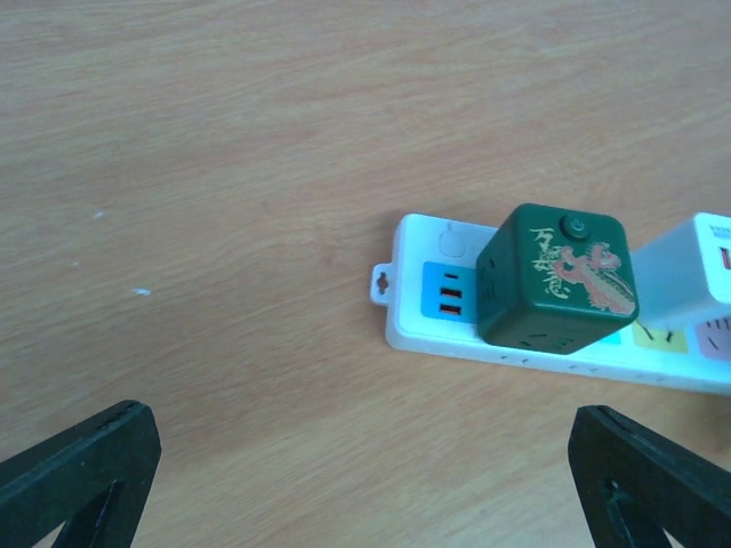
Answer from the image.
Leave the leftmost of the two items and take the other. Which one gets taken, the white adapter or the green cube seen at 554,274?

the white adapter

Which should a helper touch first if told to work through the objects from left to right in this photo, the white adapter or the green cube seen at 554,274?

the green cube

